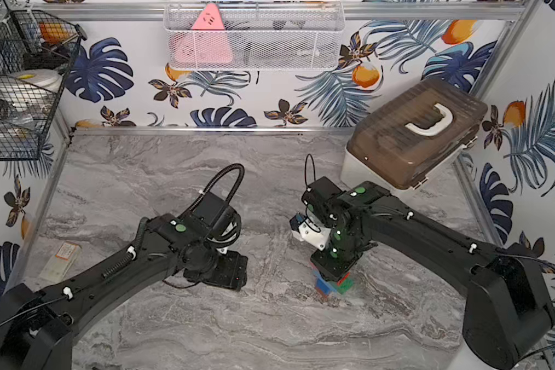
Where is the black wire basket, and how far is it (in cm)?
(1, 102), 84.0 cm
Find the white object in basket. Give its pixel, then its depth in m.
(30, 91), 0.817 m
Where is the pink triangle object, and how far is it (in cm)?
(201, 44), 89.9 cm
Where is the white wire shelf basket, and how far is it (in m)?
(265, 34), 1.035 m
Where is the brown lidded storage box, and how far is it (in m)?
(413, 138), 0.927 m
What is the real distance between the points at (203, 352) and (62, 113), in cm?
80.9
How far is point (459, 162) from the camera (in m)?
1.22
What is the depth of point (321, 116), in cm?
125.6
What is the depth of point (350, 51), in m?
1.07
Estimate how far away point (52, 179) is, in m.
1.18
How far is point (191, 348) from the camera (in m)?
0.85
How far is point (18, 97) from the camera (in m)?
0.83
